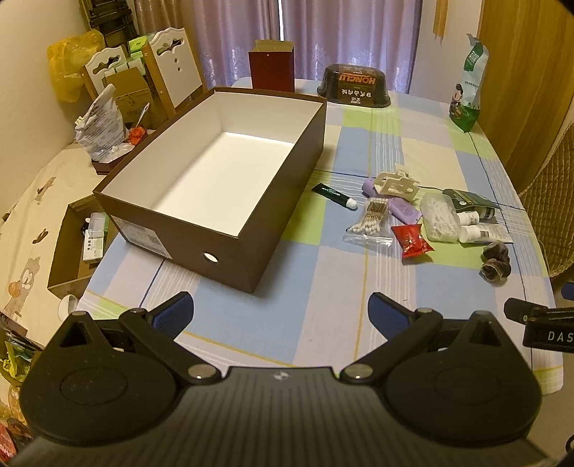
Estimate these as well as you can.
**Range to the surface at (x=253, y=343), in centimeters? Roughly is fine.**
29cm

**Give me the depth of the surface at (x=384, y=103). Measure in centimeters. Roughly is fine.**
65cm

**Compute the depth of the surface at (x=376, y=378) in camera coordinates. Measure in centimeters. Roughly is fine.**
6cm

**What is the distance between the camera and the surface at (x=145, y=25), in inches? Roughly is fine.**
54in

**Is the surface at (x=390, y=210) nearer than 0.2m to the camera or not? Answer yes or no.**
No

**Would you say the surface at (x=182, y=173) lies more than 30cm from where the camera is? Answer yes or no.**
Yes

